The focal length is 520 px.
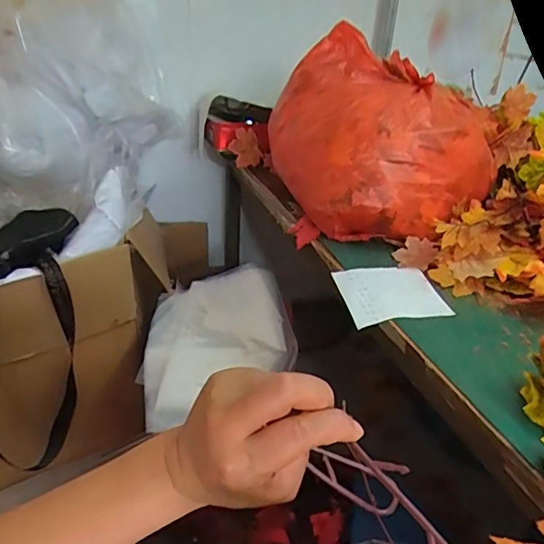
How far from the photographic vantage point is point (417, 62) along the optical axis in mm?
1554

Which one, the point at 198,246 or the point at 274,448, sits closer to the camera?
the point at 274,448

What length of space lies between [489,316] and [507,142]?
0.573m

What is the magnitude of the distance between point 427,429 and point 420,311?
1123 millimetres

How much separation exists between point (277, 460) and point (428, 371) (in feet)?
1.288

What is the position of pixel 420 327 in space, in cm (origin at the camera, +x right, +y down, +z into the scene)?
(20.1, 7.6, 70.6)

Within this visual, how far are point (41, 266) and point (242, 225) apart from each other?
87.0 centimetres

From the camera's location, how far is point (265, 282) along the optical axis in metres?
1.172

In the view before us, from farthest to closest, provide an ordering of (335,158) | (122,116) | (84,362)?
(122,116)
(84,362)
(335,158)

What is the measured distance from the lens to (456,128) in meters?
0.894

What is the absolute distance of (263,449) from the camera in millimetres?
286

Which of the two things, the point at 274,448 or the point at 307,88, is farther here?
the point at 307,88

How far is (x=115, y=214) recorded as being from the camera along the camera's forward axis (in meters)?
1.096

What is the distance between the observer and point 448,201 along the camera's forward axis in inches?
35.99

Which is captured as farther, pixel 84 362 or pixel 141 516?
pixel 84 362

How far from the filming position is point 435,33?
1.532 m

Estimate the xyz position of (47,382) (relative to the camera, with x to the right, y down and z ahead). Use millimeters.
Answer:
(-457, 224, 1059)

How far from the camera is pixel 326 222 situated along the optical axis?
3.044ft

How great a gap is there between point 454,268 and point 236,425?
60.4 cm

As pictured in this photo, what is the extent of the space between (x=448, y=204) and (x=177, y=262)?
0.950 m

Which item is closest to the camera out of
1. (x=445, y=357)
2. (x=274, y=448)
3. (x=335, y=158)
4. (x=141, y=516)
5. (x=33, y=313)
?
(x=274, y=448)

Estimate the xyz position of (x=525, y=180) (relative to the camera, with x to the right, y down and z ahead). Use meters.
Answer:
(0.523, -0.190, 1.073)

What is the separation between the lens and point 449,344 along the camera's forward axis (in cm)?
67.9
